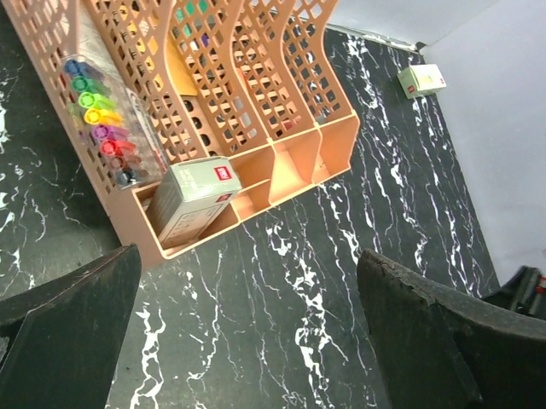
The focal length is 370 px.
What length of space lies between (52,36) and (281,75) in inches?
10.09

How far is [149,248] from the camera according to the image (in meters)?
0.31

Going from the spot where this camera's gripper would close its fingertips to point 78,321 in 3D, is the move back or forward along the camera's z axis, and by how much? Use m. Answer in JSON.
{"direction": "back", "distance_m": 0.055}

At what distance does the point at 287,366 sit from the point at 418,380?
1.214 ft

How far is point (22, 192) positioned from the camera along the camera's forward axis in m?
0.32

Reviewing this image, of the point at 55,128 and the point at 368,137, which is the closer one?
the point at 55,128

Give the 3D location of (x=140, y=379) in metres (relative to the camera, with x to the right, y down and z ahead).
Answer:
(-0.125, 0.166, 0.338)

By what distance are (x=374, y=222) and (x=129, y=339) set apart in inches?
15.97

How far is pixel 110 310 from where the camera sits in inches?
4.52

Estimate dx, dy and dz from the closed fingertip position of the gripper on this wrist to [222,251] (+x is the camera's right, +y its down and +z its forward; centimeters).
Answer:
(-4.8, 3.6, 27.8)

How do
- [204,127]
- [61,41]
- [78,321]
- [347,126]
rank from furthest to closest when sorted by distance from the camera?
[347,126] → [204,127] → [61,41] → [78,321]

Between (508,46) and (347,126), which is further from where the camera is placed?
(508,46)

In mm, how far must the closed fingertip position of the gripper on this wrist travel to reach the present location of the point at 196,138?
223

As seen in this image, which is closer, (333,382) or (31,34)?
(31,34)

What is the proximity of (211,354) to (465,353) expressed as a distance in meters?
0.35

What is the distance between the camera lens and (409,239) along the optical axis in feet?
2.10

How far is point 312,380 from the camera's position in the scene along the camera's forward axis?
449mm

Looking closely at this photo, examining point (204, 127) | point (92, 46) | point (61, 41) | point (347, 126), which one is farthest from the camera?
point (347, 126)

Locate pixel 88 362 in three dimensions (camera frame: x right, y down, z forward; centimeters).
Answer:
(-5.2, 4.5, 10.0)

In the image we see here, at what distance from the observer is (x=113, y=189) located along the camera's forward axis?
327 mm

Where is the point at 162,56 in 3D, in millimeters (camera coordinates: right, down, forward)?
(-104, -139, 340)

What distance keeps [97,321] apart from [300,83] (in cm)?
49.7

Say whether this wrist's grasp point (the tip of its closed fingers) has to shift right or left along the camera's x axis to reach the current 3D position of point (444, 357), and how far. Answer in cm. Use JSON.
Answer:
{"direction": "right", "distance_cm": 4.9}

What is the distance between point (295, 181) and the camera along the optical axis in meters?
0.49

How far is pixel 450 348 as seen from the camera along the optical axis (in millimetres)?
80

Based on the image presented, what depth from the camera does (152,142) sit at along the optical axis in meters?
0.35

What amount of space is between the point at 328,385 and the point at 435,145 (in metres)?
0.55
